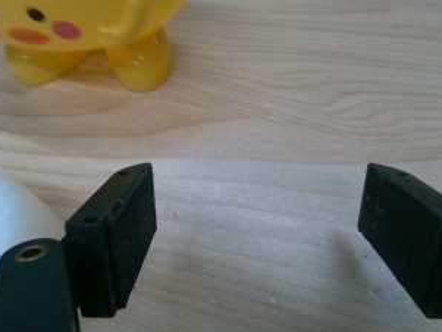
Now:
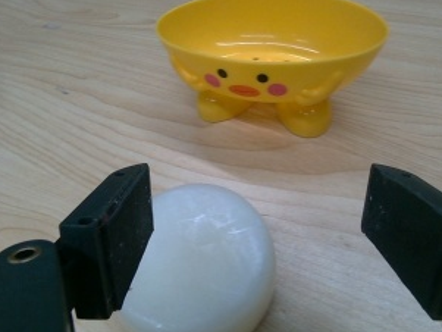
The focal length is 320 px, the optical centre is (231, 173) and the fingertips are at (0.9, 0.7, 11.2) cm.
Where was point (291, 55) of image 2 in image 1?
out of view
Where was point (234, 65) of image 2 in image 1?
out of view
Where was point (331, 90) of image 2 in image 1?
[137, 25]
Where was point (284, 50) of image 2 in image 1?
out of view
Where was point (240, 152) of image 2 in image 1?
[61, 118]
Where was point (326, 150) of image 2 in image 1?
[164, 104]
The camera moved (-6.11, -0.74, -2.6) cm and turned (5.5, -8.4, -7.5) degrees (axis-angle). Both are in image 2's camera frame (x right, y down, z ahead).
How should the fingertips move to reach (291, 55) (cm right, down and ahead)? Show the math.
In image 1: out of view, so can't triangulate
Depth ≈ 20.8 cm
Right of the camera = (x - centre x) * depth / focal length = (291 - 231) * 20.8 / 320 = 3.9 cm
Down from the camera = (y - centre y) * depth / focal length = (55 - 173) * 20.8 / 320 = -7.7 cm
From the fingertips = (right, down, depth) - fingertips = (3.9, -7.7, 20.8) - (0.9, 0.7, 11.2) = (3.0, -8.4, 9.6) cm
Between the fingers? no
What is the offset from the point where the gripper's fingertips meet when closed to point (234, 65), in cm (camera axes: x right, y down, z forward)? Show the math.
In image 1: out of view, so can't triangulate
Depth ≈ 15.5 cm
Right of the camera = (x - centre x) * depth / focal length = (234 - 231) * 15.5 / 320 = 0.1 cm
Down from the camera = (y - centre y) * depth / focal length = (65 - 173) * 15.5 / 320 = -5.2 cm
From the fingertips = (right, down, depth) - fingertips = (0.1, -5.2, 15.5) - (0.9, 0.7, 11.2) = (-0.8, -5.9, 4.3) cm
Between the fingers? no
